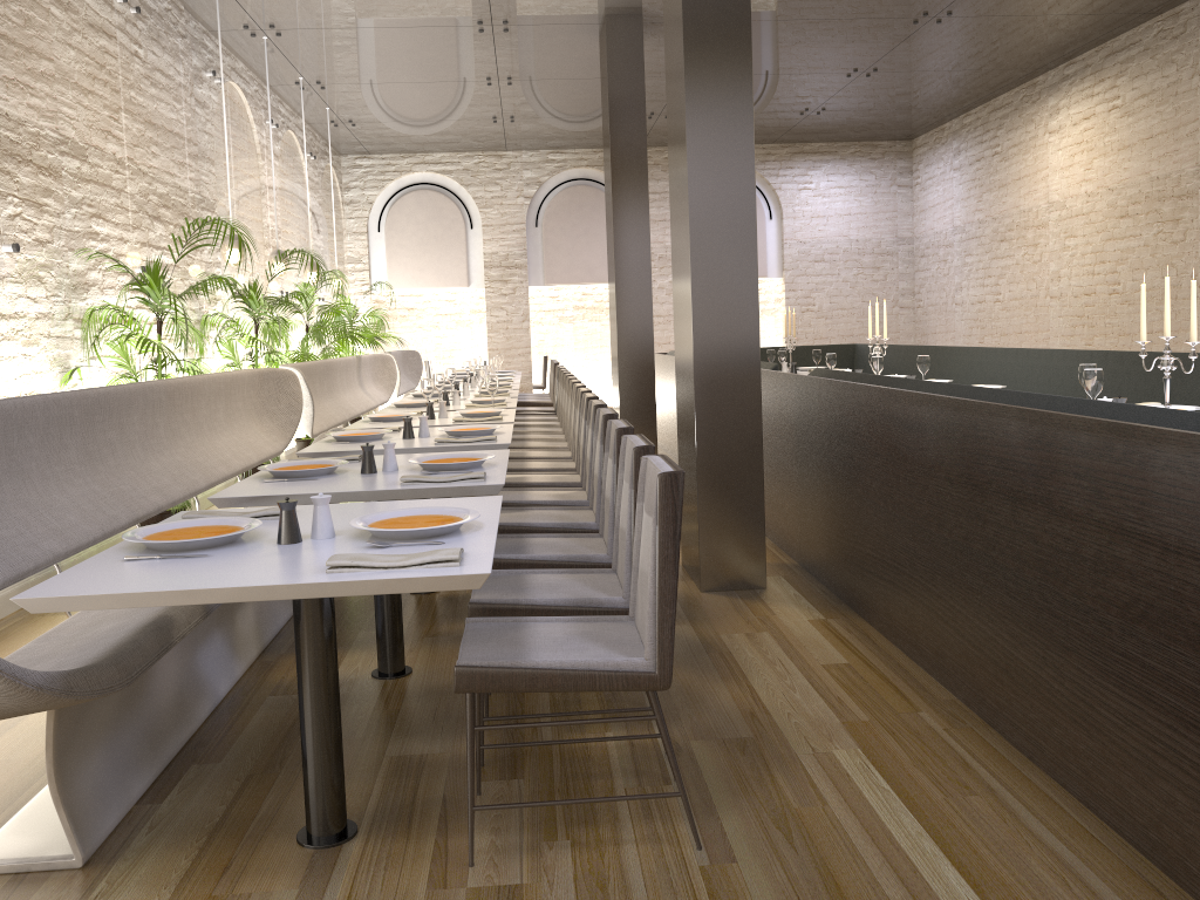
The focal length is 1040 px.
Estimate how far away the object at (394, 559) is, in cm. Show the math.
Edges: (326, 563), (462, 556)
Actual size: about 29.0 cm
Apparent size = sqrt((462 - 326)^2 + (563 - 556)^2) = 136 px
Depth = focal length * actual size / apparent size = 1040 * 29.0 / 136 = 221.8 cm
